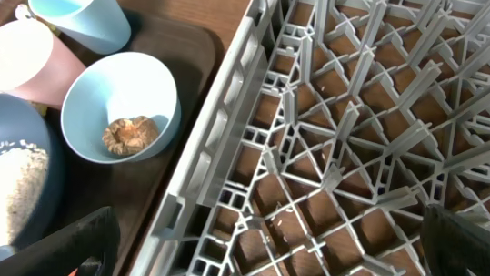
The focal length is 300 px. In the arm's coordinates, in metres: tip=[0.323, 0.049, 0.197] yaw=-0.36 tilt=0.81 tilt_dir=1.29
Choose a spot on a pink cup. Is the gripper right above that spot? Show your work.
Pink cup: at (33, 68)
Going straight down, the gripper lands at: (289, 237)
Offset right in the picture ≈ -0.244 m
Offset up in the picture ≈ 0.149 m
Picture right, in the arm's axes = (cos(yaw), sin(yaw)) = (cos(-0.36), sin(-0.36)) = (0.936, -0.352)
Picture up, in the arm's axes = (-sin(yaw), cos(yaw)) = (0.352, 0.936)
Move = offset right · picture right + offset up · picture up = -0.244 · (0.936, -0.352) + 0.149 · (0.352, 0.936) = (-0.176, 0.225) m
Target = tip + move = (0.323, 0.049) + (-0.176, 0.225) = (0.147, 0.274) m
Distance to move = √((-0.176)² + 0.225²) = 0.286 m
Lined up (within 0.02 m)? 0.286 ≥ 0.02, so no
